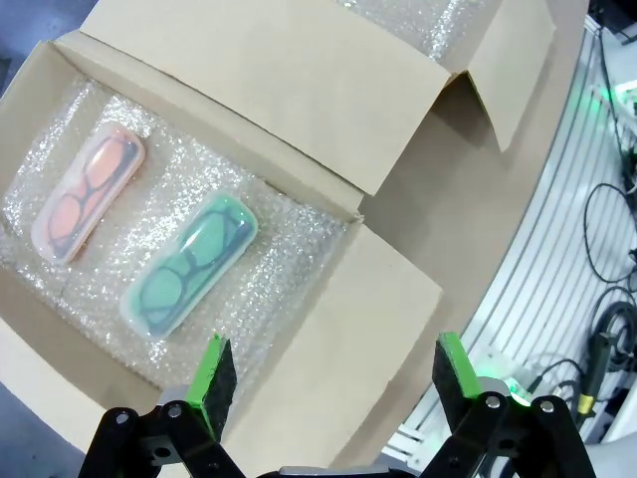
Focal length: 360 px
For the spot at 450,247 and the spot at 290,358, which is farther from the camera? The spot at 450,247.
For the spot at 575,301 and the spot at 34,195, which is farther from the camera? The spot at 575,301.
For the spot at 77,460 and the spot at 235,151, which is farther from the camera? The spot at 77,460.
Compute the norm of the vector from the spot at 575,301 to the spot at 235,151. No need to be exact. 63 cm.
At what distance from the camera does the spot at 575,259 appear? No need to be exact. 55 cm.
